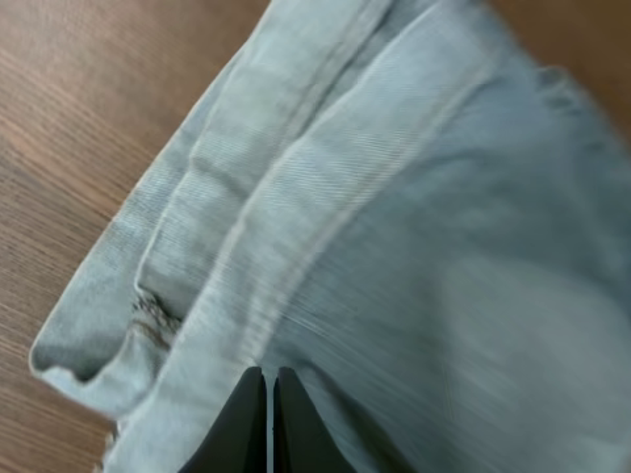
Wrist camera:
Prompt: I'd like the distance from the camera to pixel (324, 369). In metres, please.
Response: 0.214 m, roughly.

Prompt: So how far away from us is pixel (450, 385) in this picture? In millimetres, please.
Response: Looks like 236 mm.

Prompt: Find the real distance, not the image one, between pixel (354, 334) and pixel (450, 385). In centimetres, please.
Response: Estimated: 6.4 cm.

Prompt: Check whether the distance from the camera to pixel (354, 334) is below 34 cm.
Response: yes

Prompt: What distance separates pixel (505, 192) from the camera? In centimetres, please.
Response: Depth: 22.5 cm.

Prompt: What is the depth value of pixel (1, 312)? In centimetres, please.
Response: Roughly 17.3 cm.

